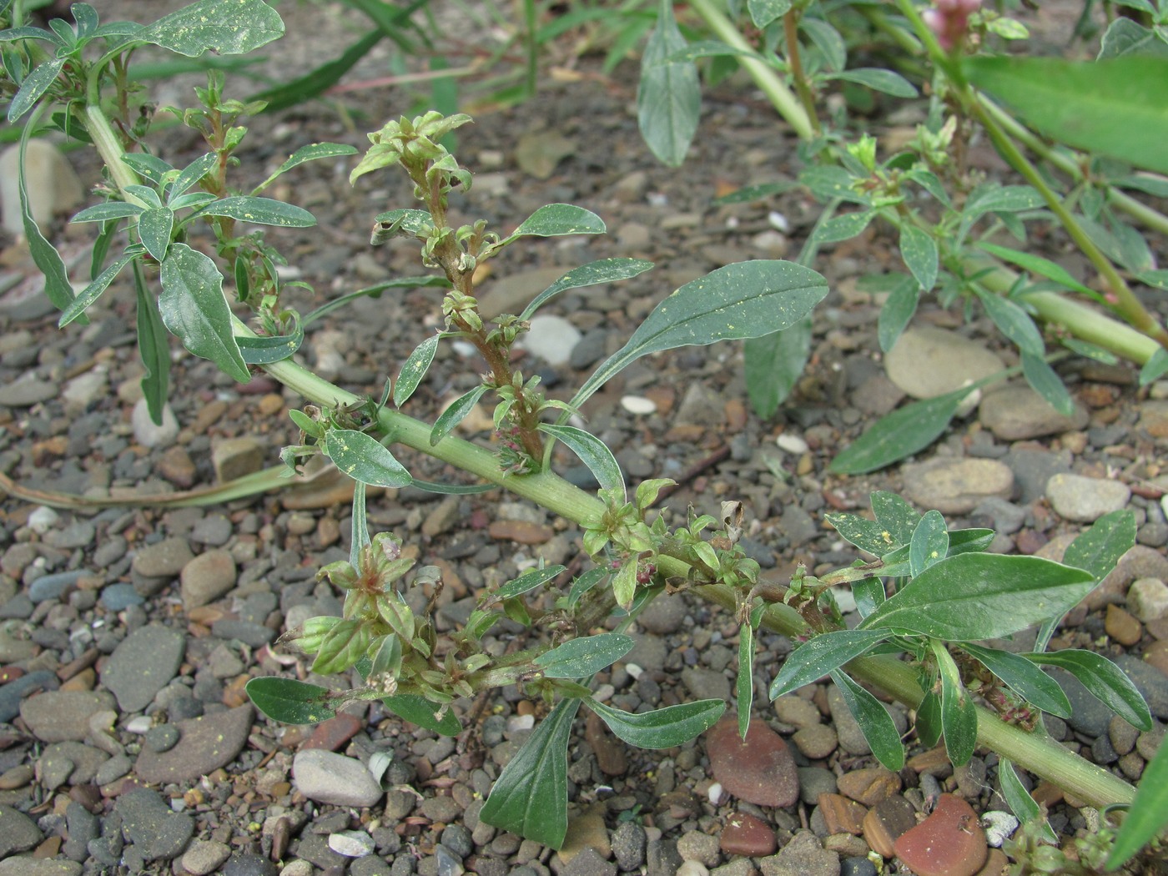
which is nearer, the oval green leaf located at x=660, y=722 or the pebble located at x=938, y=361
The oval green leaf
Depth estimate for the green stem located at x=718, y=593, please. I need it in mm.
245 mm
Between the oval green leaf located at x=660, y=722 and the reddish brown stone located at x=752, y=762, what's the distance, in mm?
27 mm
how far the green stem located at x=718, y=593 from the pebble located at x=938, y=361
I need it in mm.
114 mm
What's the distance from my viewpoint to the reddish brown stone located at x=752, y=762, in mm?
257 mm
